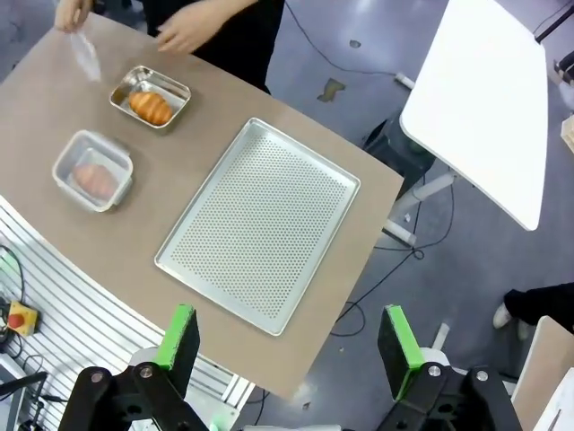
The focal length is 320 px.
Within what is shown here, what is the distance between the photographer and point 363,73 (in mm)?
1947

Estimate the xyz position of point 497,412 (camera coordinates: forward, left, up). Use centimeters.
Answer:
(6.9, -6.2, -5.6)

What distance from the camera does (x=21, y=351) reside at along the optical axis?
644 millimetres

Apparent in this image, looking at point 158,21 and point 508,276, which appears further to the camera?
point 508,276

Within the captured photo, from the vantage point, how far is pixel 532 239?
6.223 ft

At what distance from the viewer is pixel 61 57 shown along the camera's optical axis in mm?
698

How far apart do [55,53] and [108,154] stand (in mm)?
468

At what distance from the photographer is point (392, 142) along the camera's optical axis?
4.410 ft

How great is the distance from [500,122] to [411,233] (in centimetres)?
84.7

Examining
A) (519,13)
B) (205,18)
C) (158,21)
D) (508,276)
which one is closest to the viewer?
(205,18)

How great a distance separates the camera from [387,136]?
53.09 inches

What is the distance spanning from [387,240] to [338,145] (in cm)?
104.7

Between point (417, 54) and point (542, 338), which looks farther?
point (417, 54)

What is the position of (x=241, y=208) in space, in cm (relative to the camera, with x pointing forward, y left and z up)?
(70.2, 10.1, 3.1)

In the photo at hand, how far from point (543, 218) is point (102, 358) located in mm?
2805

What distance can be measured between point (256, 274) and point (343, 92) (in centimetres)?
156.4

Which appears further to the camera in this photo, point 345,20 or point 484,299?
point 345,20

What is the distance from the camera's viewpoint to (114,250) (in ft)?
2.087

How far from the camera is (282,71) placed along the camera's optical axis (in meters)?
1.837

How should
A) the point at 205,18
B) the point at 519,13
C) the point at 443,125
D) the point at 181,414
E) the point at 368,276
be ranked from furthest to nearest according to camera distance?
the point at 519,13
the point at 368,276
the point at 443,125
the point at 205,18
the point at 181,414

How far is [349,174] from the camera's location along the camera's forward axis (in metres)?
0.748

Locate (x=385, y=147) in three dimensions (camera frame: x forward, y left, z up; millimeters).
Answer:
(1375, -432, 335)

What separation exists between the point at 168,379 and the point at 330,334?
157.7 cm
